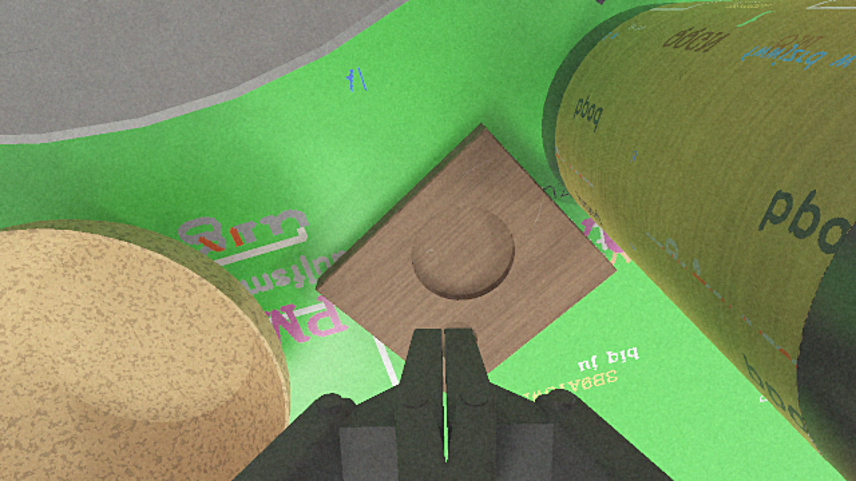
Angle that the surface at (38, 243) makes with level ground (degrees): 52
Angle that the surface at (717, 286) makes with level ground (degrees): 90
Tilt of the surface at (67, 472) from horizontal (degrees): 63
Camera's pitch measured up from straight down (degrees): 24
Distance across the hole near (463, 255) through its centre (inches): 1.3
